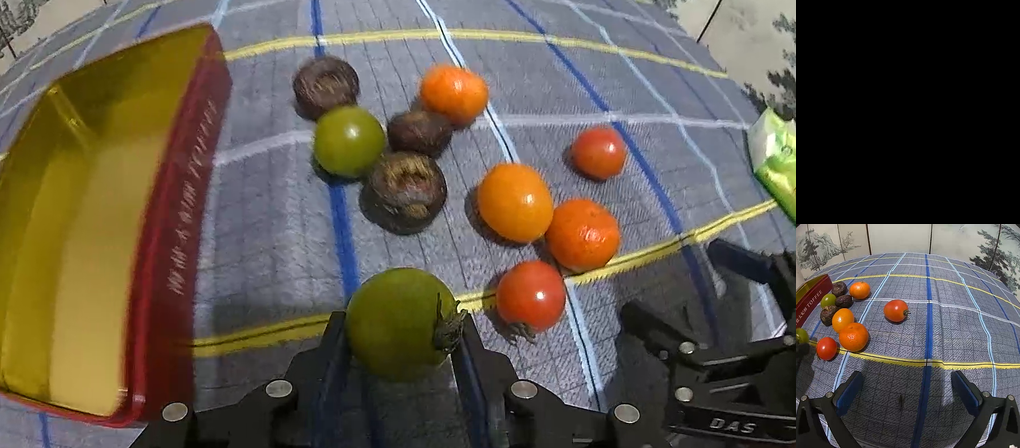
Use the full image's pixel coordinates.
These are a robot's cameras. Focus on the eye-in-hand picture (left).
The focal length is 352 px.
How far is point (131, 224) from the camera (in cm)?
16.1
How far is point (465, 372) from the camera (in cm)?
9.2
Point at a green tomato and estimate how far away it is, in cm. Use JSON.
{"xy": [398, 322], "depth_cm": 10.4}
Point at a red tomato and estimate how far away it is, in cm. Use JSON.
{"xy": [531, 296], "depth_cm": 13.1}
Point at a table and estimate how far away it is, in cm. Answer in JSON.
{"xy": [513, 4], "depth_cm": 31.5}
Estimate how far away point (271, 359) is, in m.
0.14
